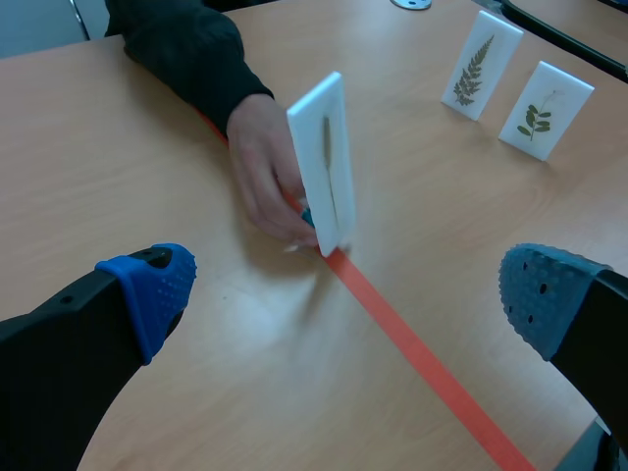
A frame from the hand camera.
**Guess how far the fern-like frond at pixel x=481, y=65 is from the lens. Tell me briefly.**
Close to 45.4 cm.

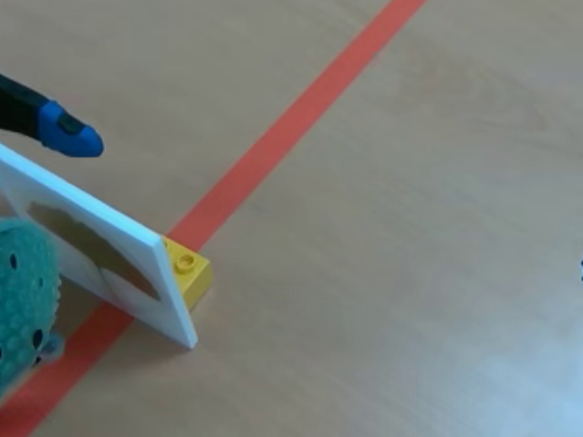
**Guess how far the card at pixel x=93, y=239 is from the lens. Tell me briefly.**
Close to 27.8 cm.

